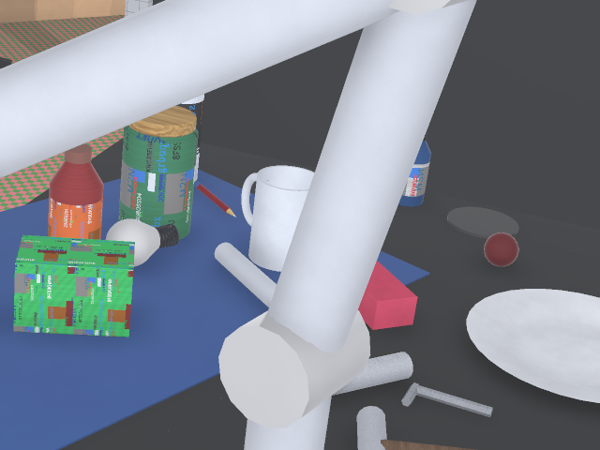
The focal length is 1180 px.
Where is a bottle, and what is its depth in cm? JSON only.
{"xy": [76, 197], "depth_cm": 128.6}
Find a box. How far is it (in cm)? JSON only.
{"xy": [73, 286], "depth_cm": 117.6}
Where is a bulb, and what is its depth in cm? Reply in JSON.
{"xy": [143, 237], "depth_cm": 132.7}
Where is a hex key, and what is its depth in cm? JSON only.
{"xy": [444, 399], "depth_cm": 116.0}
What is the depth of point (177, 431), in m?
1.07
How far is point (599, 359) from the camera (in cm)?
127.5
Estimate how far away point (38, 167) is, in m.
3.37
